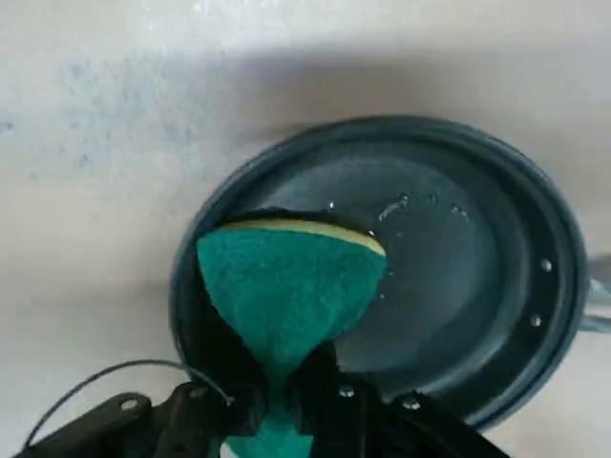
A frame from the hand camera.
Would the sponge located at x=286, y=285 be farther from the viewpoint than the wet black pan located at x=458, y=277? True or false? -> False
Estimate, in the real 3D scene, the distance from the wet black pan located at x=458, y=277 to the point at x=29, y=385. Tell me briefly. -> About 23.5 centimeters.
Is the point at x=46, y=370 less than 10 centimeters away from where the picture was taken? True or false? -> False
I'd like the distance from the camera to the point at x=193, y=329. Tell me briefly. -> It's 15.9 centimeters away.
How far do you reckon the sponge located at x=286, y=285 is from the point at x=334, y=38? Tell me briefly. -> 8.9 centimeters or so.
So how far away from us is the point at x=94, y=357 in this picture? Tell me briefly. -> Roughly 19.4 centimeters from the viewpoint.
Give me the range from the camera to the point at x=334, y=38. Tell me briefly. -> 13.1 centimeters from the camera.
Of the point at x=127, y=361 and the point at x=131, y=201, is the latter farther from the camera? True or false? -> False
